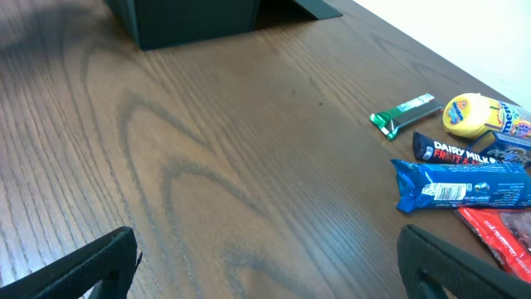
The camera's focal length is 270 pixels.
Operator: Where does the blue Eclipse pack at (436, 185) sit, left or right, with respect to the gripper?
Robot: right
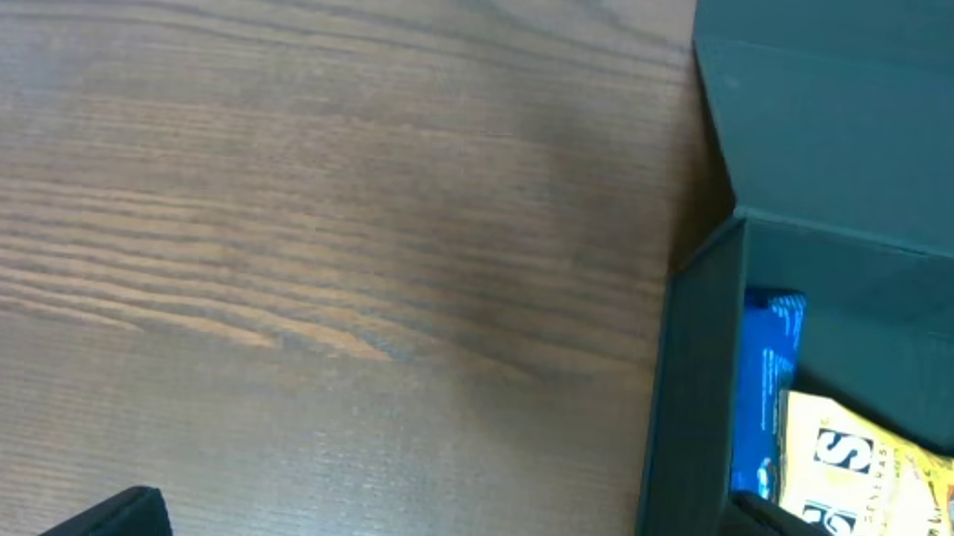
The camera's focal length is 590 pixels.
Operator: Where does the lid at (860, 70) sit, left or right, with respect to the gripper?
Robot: right
